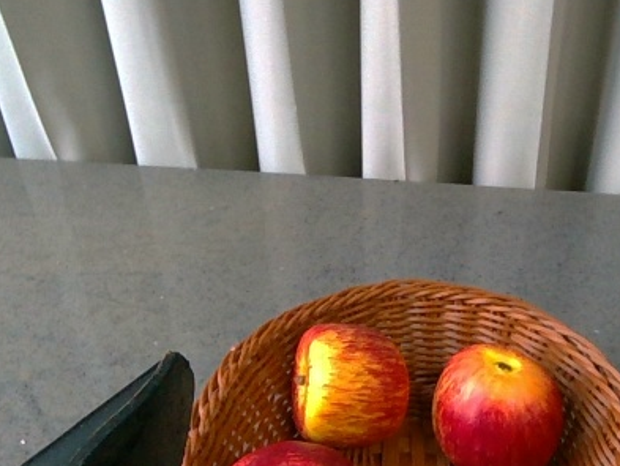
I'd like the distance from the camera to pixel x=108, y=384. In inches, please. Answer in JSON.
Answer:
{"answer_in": 18.0}
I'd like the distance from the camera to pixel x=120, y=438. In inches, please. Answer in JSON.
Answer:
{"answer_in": 3.1}
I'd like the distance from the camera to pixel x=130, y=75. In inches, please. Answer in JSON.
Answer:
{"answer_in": 27.9}
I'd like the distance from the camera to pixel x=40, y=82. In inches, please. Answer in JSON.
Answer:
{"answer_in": 29.0}
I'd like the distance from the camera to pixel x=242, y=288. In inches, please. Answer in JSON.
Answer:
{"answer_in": 21.6}
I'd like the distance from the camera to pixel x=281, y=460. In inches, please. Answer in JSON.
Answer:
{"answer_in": 10.8}
